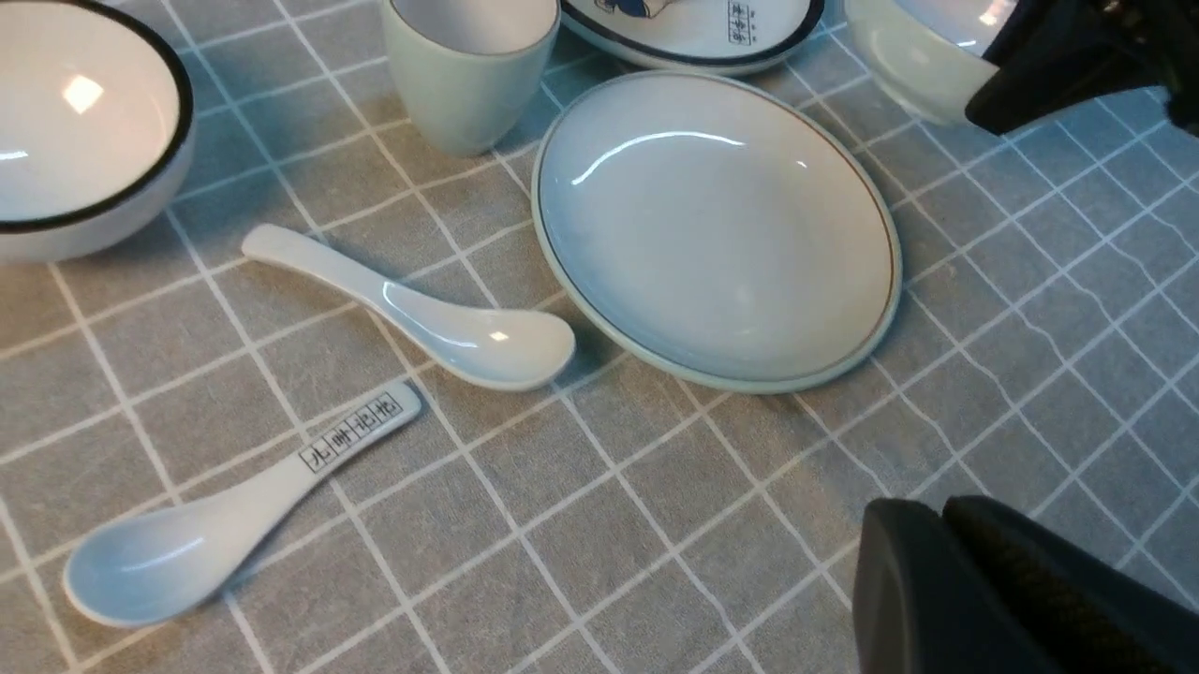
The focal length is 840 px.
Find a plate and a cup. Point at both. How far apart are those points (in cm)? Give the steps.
Plate: pixel (717, 237), depth ≈ 41.5 cm
Cup: pixel (451, 57), depth ≈ 33.6 cm
Offset in the image plane ≈ 13.1 cm
Depth offset = 41.5 − 33.6 = 7.9 cm
Total distance = √(offset in the image plane² + depth offset²) = √(13.1² + 7.9²) = 15.3 cm
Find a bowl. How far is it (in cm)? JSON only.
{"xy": [97, 115], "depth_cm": 34.0}
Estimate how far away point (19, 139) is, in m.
0.335
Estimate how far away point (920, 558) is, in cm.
9.8
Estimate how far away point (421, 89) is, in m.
0.361
